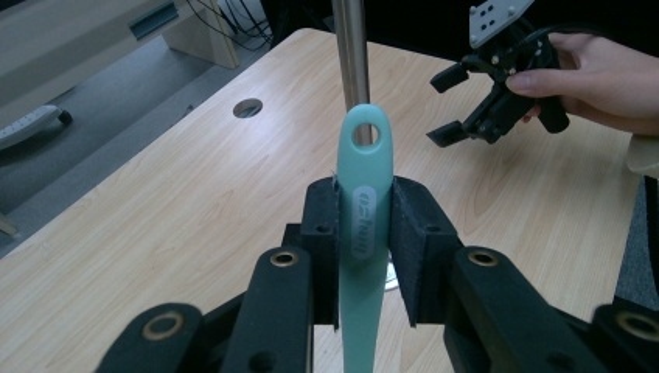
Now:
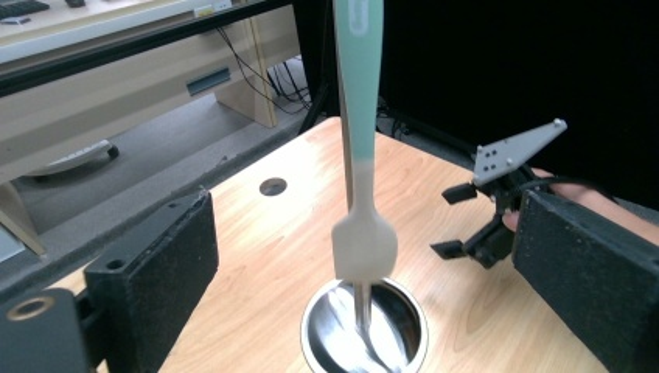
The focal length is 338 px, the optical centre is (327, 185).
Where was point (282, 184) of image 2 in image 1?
[256, 105]
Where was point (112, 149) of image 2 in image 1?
[63, 115]
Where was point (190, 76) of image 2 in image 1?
[131, 17]
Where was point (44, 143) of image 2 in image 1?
out of view
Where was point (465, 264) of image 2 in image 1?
[465, 150]
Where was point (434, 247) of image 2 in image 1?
[431, 135]
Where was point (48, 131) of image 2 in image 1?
out of view
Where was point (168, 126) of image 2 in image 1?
[121, 82]
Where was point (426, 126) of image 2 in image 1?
[397, 44]
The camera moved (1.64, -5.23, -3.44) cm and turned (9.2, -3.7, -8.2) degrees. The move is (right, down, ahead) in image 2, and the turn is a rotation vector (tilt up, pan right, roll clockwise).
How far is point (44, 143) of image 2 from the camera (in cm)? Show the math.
Match in image 1: out of view, so can't triangulate
Depth ~ 118.6 cm
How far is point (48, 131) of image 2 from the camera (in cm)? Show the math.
Match in image 1: out of view, so can't triangulate
Depth ~ 118.0 cm
